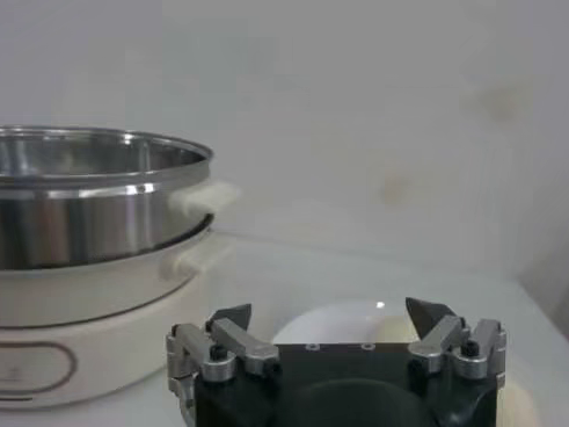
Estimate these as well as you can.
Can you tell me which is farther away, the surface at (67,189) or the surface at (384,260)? The surface at (384,260)
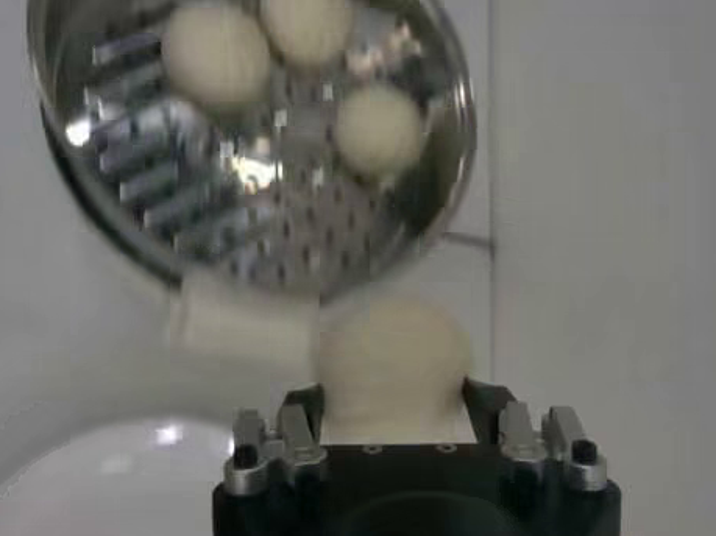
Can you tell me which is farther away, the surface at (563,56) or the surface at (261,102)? The surface at (563,56)
